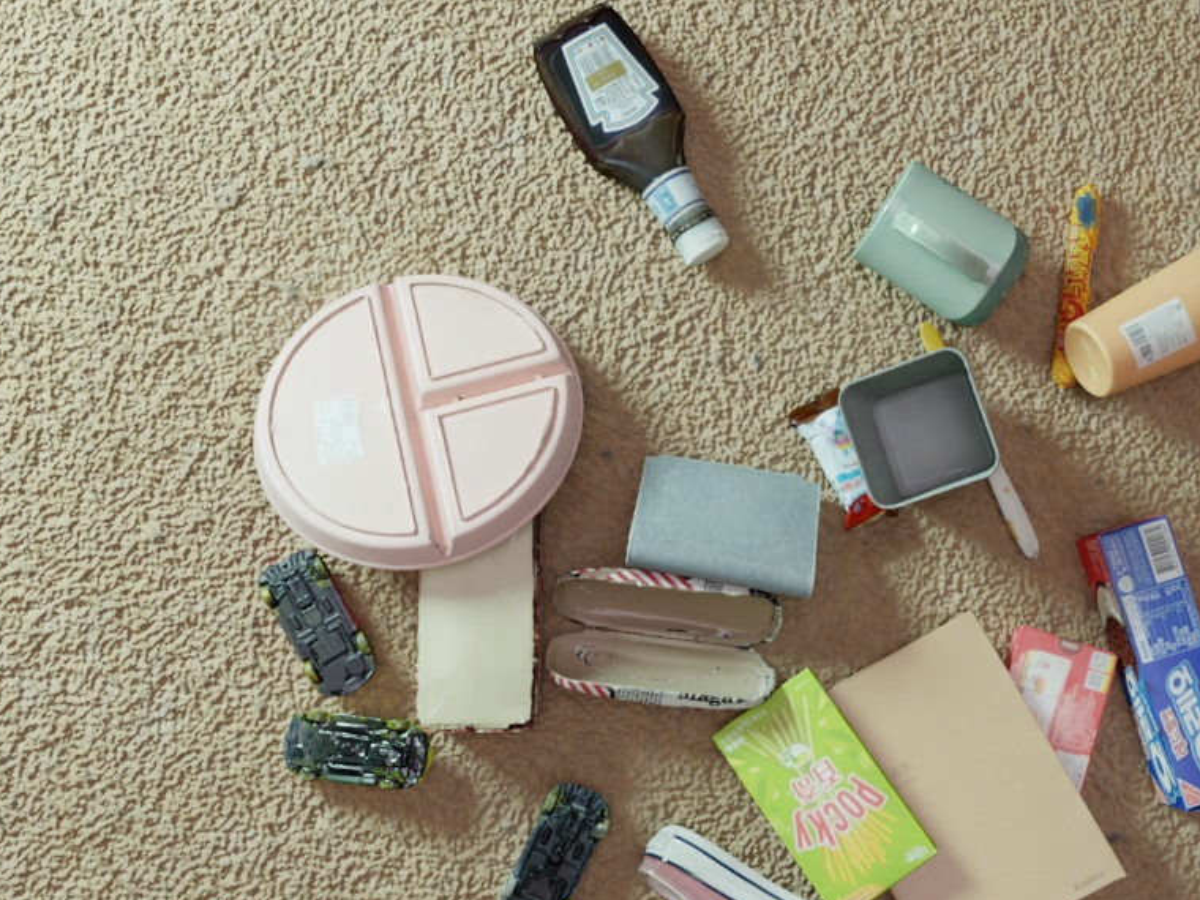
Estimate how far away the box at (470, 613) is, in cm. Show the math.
Edges: (524, 526), (524, 727)
Physical size: about 13.9 cm
Apparent size = 727 - 526 = 201 px
Focal length: about 1450 px
Depth = focal length * physical size / apparent size = 1450 * 13.9 / 201 = 100.3 cm
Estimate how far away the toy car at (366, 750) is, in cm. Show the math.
Edges: (282, 742), (430, 757)
Physical size: about 10.4 cm
Apparent size = sqrt((430 - 282)^2 + (757 - 742)^2) = 149 px
Depth = focal length * physical size / apparent size = 1450 * 10.4 / 149 = 101.2 cm
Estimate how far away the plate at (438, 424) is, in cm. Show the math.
Edges: (254, 422), (582, 422)
Physical size: about 22.5 cm
Apparent size = 582 - 254 = 328 px
Depth = focal length * physical size / apparent size = 1450 * 22.5 / 328 = 99.5 cm
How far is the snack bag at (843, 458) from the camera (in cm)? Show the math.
Edges: (810, 400), (872, 522)
Physical size: about 9.9 cm
Apparent size = sqrt((872 - 810)^2 + (522 - 400)^2) = 137 px
Depth = focal length * physical size / apparent size = 1450 * 9.9 / 137 = 104.8 cm
